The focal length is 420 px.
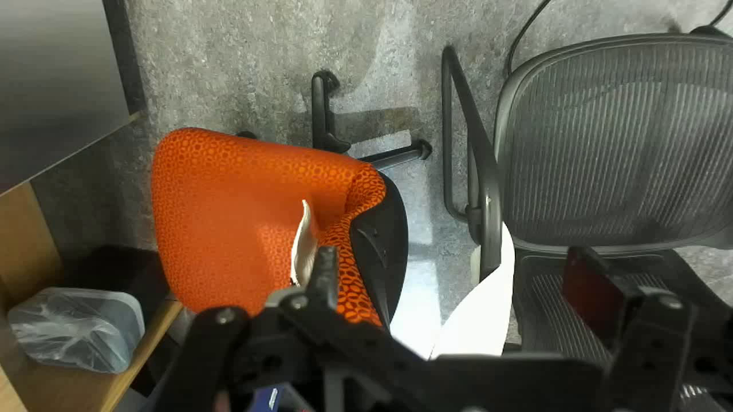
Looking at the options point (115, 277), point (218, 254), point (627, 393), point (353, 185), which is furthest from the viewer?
point (115, 277)

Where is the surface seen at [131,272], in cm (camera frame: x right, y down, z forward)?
(-86.4, 23.5, 153.1)

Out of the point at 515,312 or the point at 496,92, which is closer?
the point at 515,312

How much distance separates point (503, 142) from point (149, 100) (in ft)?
3.559

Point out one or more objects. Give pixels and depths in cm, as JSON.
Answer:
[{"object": "cloth", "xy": [481, 315], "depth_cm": 66.2}]

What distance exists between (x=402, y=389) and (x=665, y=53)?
33.99 inches

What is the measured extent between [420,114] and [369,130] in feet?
0.538

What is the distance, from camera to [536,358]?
0.096 meters

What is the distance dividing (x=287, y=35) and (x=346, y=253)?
819 mm

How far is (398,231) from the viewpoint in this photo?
74.1 centimetres

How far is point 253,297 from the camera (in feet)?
3.314

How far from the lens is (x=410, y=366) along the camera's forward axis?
0.273 feet

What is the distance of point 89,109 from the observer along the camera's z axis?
1086 millimetres

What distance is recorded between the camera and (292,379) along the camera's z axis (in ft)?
0.376

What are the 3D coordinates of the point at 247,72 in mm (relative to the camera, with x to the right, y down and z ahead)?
(-356, -396, 1235)

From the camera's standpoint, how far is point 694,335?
105 millimetres

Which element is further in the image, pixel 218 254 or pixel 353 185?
pixel 218 254

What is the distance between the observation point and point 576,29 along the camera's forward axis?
107.0cm
